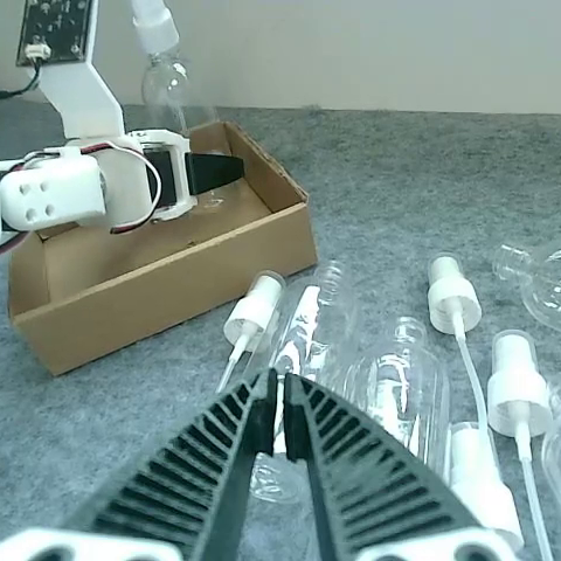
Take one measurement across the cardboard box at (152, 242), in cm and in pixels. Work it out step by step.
Real size ≈ 15.7 cm
Endpoints: (10, 305), (293, 181)
Size in pixels = sqrt((293 - 10)^2 + (305 - 181)^2) = 309 px
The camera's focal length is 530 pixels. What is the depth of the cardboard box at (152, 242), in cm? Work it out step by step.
Depth = focal length * real size / size in pixels = 530 * 15.7 / 309 = 26.9 cm
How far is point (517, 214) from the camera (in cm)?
30.9
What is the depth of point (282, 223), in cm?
27.5
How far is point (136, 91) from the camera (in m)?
0.550
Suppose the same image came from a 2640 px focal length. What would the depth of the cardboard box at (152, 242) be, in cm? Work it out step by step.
Depth = focal length * real size / size in pixels = 2640 * 15.7 / 309 = 134.1 cm
